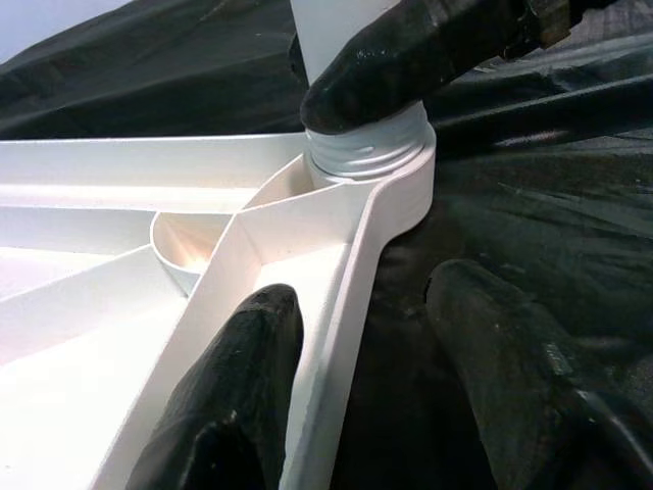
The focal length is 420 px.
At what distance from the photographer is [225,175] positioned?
202 millimetres

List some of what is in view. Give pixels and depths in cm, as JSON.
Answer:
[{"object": "corner socket", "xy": [371, 154], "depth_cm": 15.2}]

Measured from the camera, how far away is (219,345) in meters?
0.070

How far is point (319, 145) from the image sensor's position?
156 mm

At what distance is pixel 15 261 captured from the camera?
0.225 metres

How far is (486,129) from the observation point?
20.4cm

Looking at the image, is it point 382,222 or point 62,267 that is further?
point 62,267

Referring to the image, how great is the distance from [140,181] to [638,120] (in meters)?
0.245

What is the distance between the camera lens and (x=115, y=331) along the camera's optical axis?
0.182m

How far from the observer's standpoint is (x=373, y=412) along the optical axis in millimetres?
122

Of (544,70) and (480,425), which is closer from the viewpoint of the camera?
(480,425)

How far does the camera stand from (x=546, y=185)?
0.582 ft

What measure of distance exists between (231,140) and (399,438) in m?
0.140

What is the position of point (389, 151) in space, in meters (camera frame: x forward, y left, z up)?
(0.152, -0.021, 0.034)

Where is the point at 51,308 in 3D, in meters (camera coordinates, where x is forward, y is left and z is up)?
(0.177, 0.120, -0.028)

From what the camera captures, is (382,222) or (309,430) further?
(382,222)

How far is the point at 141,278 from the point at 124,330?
0.025 meters

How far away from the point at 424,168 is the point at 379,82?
0.150 feet
